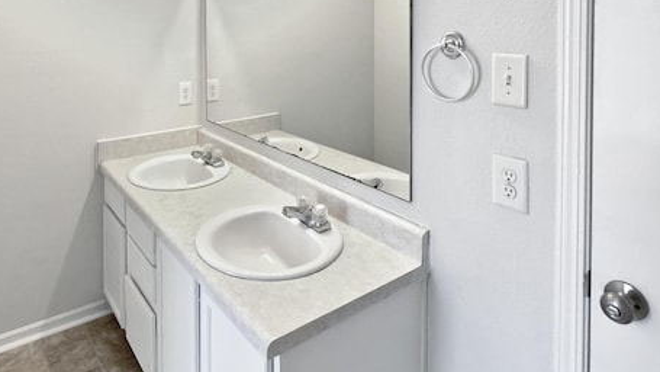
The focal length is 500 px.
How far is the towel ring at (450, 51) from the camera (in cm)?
121.7
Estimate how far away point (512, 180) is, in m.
1.122
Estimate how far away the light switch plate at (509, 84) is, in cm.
109.9
